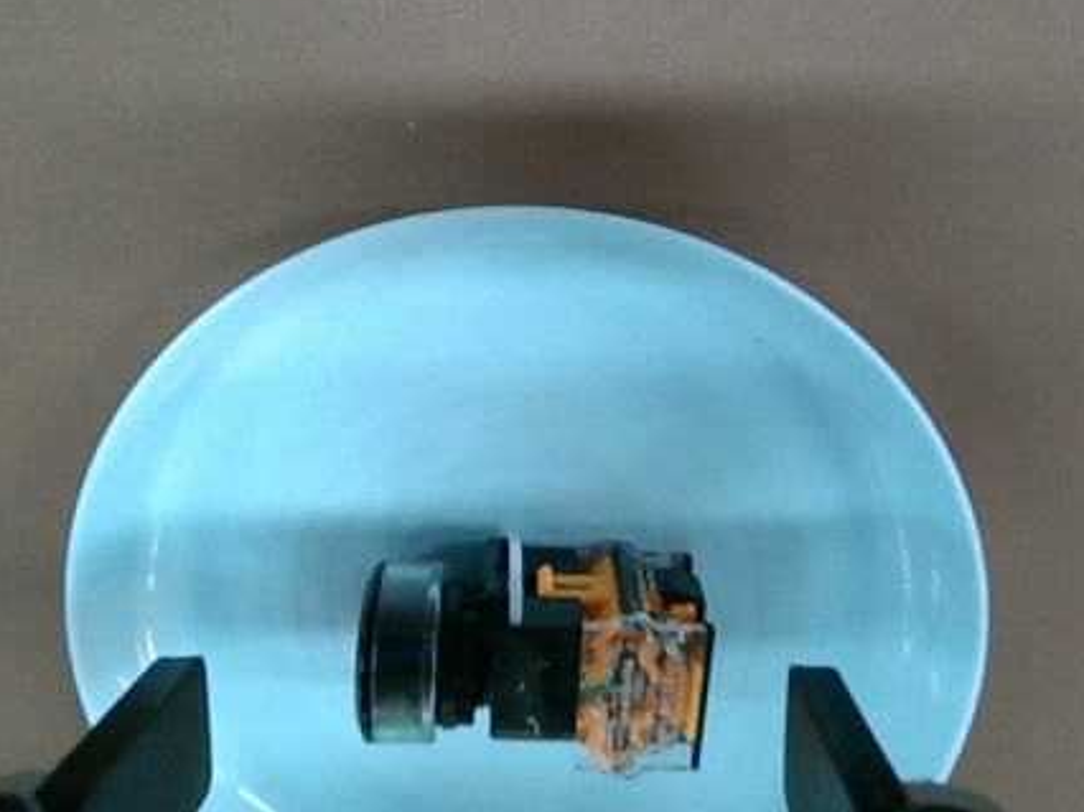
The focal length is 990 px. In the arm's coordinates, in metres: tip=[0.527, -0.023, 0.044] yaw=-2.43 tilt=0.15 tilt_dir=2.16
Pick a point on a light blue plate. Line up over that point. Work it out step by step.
Light blue plate: at (545, 375)
Spot straight below the gripper: (514, 614)
Error right in the image ≈ 0.006 m
Error up in the image ≈ 0.039 m
Image right, in the arm's axes = (cos(yaw), sin(yaw)) = (cos(-2.43), sin(-2.43)) = (-0.757, -0.653)
Image up, in the arm's axes = (-sin(yaw), cos(yaw)) = (0.653, -0.757)
Move = error right * image right + error up * image up = 0.006 * (-0.757, -0.653) + 0.039 * (0.653, -0.757) = (0.021, -0.033) m
Goal = tip + move = (0.527, -0.023) + (0.021, -0.033) = (0.548, -0.056) m
Length of the move = sqrt(0.021^2 + (-0.033)^2) = 0.039 m
Already lined up (within 0.02 m)? 0.039 >= 0.02, so no
